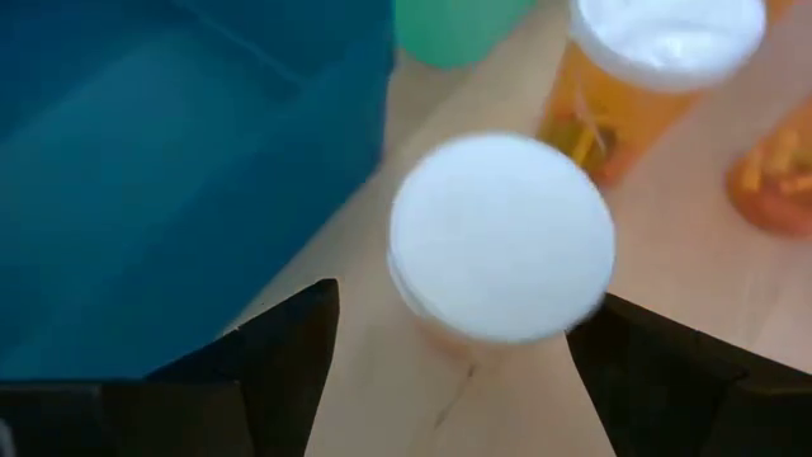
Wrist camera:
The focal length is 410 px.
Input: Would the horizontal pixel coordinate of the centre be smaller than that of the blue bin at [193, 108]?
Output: no
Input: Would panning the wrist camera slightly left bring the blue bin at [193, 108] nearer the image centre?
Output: yes
